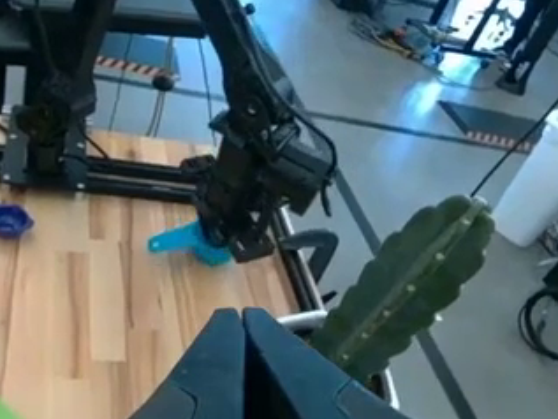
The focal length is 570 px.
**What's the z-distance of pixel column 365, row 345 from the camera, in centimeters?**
50.7 cm.

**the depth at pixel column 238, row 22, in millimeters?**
615 mm.

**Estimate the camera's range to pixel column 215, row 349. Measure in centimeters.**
8.4 cm.

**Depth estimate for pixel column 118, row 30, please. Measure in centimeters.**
112.0 cm.

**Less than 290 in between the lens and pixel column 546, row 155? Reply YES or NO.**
YES.

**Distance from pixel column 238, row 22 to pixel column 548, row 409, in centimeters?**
213.9 cm.

